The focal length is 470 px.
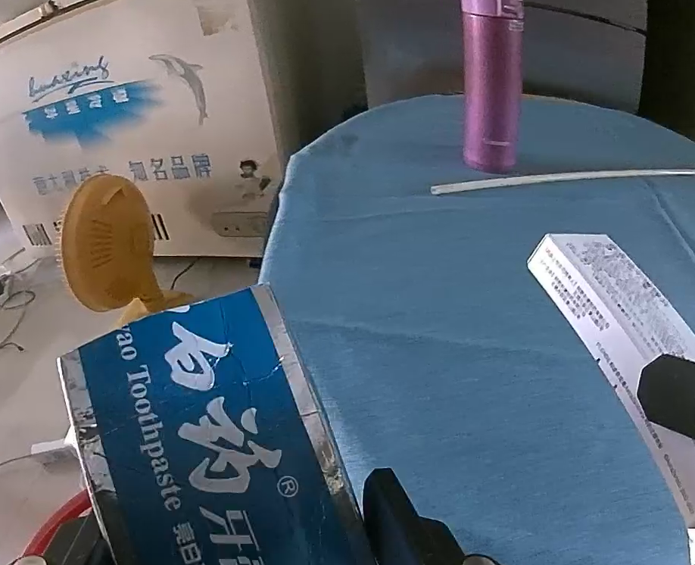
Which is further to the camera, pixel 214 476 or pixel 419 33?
pixel 419 33

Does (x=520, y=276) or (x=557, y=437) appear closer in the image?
(x=557, y=437)

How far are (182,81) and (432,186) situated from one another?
799 millimetres

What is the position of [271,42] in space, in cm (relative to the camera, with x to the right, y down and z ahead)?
(-14.6, -56.6, 97.4)

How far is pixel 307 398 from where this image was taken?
0.097 metres

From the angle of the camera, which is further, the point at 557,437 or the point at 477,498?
the point at 557,437

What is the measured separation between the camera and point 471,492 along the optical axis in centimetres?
21.9

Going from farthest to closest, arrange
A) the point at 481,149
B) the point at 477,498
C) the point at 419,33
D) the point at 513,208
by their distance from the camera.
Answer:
the point at 419,33 → the point at 481,149 → the point at 513,208 → the point at 477,498

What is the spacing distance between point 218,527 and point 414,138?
0.558 metres

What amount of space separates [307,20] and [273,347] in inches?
57.27

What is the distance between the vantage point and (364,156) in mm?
529

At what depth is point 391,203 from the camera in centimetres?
44.1

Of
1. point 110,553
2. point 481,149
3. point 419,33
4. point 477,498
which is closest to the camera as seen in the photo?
point 110,553

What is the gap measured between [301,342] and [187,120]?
94.8 centimetres

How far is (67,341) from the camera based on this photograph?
1.176 m

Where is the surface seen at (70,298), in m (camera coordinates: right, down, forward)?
(-0.901, 0.029, 1.331)

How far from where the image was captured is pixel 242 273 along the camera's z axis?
1.339 m

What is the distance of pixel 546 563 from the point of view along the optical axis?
0.186 m

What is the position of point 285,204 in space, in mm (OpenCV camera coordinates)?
(-57, -75, 437)

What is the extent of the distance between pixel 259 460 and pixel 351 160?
466mm

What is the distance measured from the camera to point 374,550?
8.8cm

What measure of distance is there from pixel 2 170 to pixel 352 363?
4.980 ft

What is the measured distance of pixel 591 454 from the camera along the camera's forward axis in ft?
0.766
